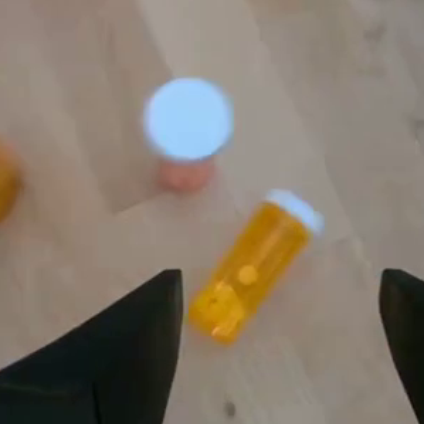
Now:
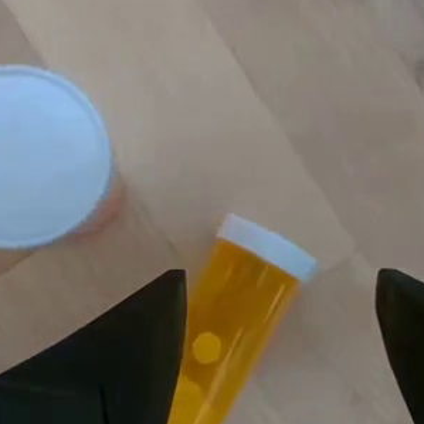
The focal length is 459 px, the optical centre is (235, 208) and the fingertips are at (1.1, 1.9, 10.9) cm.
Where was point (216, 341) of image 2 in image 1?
[256, 267]
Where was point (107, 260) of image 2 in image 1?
[196, 210]
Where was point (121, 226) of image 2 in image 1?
[208, 191]
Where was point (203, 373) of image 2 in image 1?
[243, 289]
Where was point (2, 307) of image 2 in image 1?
[129, 228]
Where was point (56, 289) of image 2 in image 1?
[163, 223]
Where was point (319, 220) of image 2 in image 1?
[333, 210]
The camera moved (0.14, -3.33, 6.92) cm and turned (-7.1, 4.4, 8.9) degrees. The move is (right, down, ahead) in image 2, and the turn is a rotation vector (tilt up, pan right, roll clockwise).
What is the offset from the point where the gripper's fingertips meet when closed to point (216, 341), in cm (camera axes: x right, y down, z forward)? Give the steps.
In image 1: (256, 267)
Lens distortion: small
With the camera's turn undone = (256, 267) rotated by (7.1, -4.4, -8.9) degrees = (225, 209)
Shift in y = 209 - 341 = -132 px
Pixels from centre = 209 - 208 = 1 px
Depth = (focal length * move down - pixels from centre * move ahead) / shift = (459 * (-3.33) - 1 * 6.92) / (-132) = (-1528.47 - 6.92) / (-132) = -1535.39 / (-132) = 11.6 cm
Right of the camera = (x - centre x) * depth / focal length = (216 - 235) * 11.6 / 459 = -0.5 cm
Down from the camera = (y - centre y) * depth / focal length = (341 - 208) * 11.6 / 459 = 3.4 cm
Offset = (right, down, depth) - fingertips = (-0.5, 3.4, 11.6) - (1.1, 1.9, 10.9) = (-1.6, 1.5, 0.7) cm
Between the fingers? maybe
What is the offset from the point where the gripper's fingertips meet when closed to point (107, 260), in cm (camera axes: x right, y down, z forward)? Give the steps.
In image 1: (196, 210)
Lens distortion: small
With the camera's turn undone = (196, 210) rotated by (7.1, -4.4, -8.9) degrees = (156, 162)
Shift in y = 162 - 260 = -98 px
Pixels from centre = 162 - 208 = -46 px
Depth = (focal length * move down - pixels from centre * move ahead) / shift = (459 * (-3.33) - (-46) * 6.92) / (-98) = (-1528.47 - (-318.32)) / (-98) = -1210.15 / (-98) = 12.3 cm
Right of the camera = (x - centre x) * depth / focal length = (107 - 235) * 12.3 / 459 = -3.4 cm
Down from the camera = (y - centre y) * depth / focal length = (260 - 208) * 12.3 / 459 = 1.4 cm
Offset = (right, down, depth) - fingertips = (-3.4, 1.4, 12.3) - (1.1, 1.9, 10.9) = (-4.5, -0.5, 1.4) cm
Between the fingers? maybe
